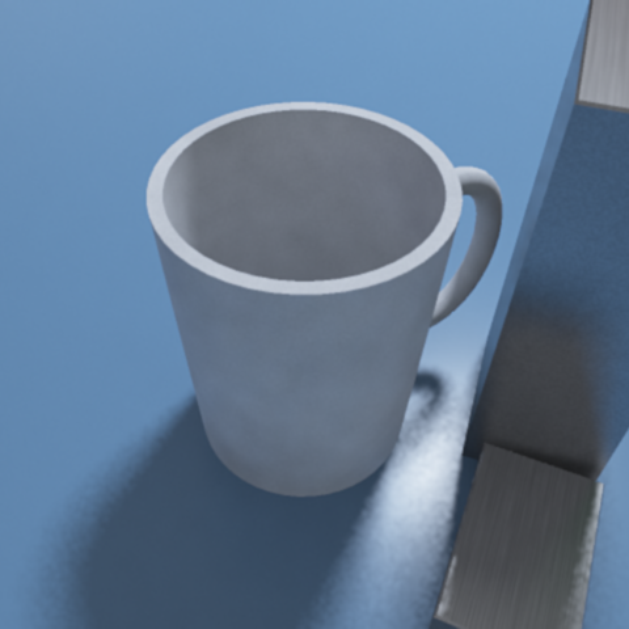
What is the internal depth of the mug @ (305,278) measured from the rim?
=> 10.8 centimeters
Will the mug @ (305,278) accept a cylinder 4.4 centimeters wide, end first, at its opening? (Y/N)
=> Y
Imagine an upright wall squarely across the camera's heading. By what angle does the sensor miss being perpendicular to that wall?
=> 43°
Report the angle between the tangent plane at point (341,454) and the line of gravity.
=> 3°
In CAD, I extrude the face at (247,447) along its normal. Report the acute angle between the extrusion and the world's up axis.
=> 87°
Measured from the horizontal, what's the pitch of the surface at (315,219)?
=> 87°
